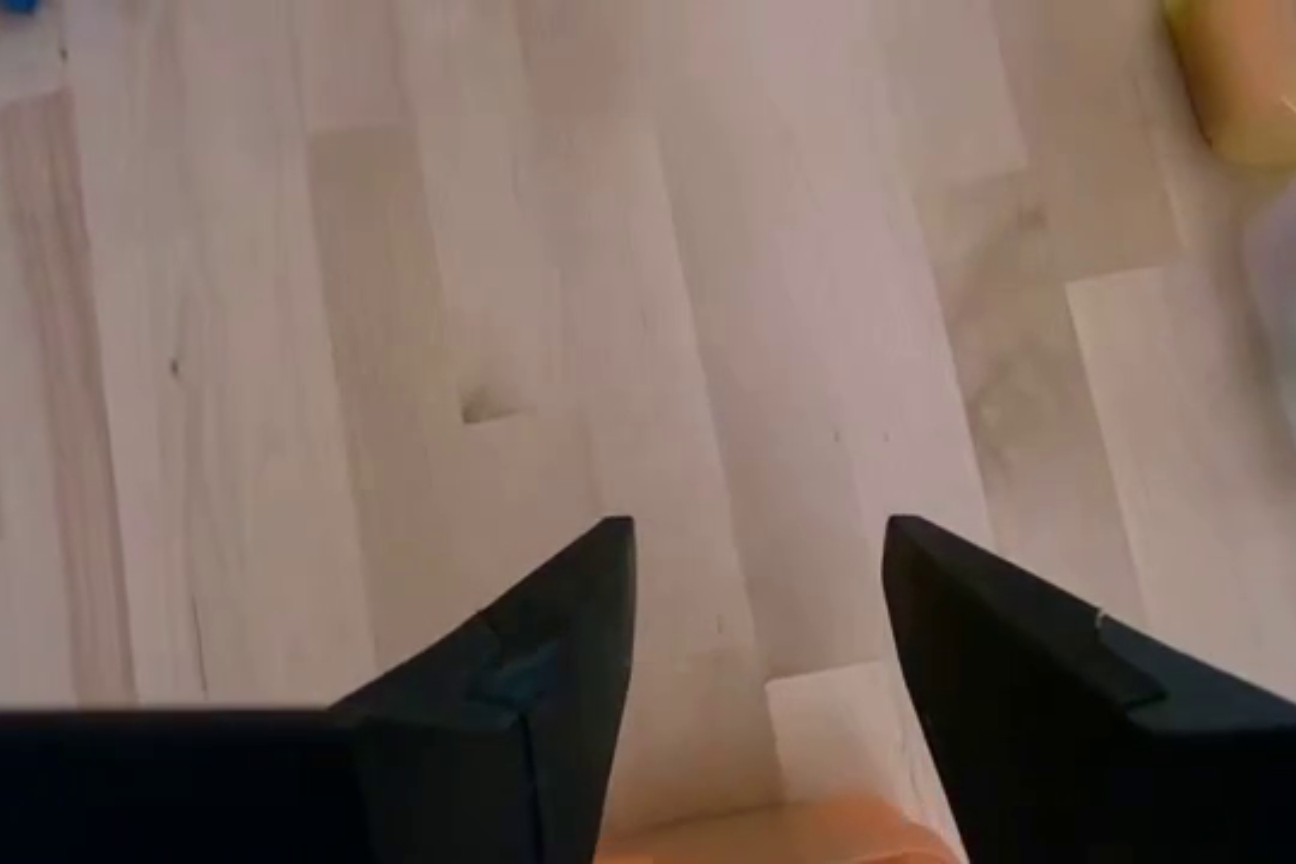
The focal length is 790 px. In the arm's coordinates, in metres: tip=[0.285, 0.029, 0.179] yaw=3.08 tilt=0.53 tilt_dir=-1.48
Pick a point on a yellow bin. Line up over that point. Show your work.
Yellow bin: pixel (1275, 97)
Spot straight below the gripper: (763, 565)
Error right in the image ~ 0.171 m
Error up in the image ~ 0.154 m
Image right, in the arm's axes = (cos(yaw), sin(yaw)) = (cos(3.08), sin(3.08)) = (-0.998, 0.062)
Image up, in the arm's axes = (-sin(yaw), cos(yaw)) = (-0.062, -0.998)
Move = error right * image right + error up * image up = 0.171 * (-0.998, 0.062) + 0.154 * (-0.062, -0.998) = (-0.180, -0.143) m
Target = tip + move = (0.285, 0.029) + (-0.180, -0.143) = (0.105, -0.114) m
Distance to move = sqrt((-0.180)**2 + (-0.143)**2) = 0.230 m
Lined up before moving (within 0.02 m)? 0.230 >= 0.02, so no
